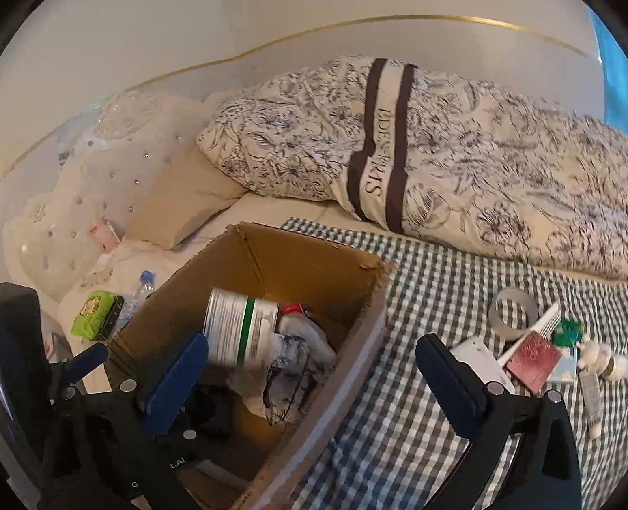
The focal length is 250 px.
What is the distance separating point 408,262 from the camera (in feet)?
1.394

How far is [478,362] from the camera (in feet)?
0.797

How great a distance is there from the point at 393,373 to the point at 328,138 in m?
0.614

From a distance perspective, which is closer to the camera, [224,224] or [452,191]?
[452,191]

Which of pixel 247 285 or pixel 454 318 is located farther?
pixel 247 285

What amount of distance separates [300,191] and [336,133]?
0.732ft

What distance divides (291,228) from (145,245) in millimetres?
512

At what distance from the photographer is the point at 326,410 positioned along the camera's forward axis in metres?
0.170

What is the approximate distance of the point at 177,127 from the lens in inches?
37.30

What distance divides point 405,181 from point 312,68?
23.76 inches

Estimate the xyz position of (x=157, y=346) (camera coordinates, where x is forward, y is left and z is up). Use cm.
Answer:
(25.9, 20.1, -11.6)

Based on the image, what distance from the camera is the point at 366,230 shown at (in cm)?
52.6

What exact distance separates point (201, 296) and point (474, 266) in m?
0.443

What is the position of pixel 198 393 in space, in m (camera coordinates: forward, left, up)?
(0.262, 0.149, -0.178)

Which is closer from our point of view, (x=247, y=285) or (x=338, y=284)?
(x=338, y=284)

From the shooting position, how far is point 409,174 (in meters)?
0.481

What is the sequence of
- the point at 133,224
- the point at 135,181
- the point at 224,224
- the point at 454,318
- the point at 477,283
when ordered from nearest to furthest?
the point at 454,318 → the point at 477,283 → the point at 224,224 → the point at 133,224 → the point at 135,181

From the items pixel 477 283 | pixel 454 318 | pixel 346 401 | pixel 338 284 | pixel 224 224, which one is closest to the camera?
pixel 346 401

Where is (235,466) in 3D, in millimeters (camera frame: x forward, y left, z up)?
(209, 94, -252)

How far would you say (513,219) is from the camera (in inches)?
13.57

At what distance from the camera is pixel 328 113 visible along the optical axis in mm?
664

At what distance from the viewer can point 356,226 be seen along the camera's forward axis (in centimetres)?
54.5

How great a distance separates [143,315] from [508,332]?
0.480 meters
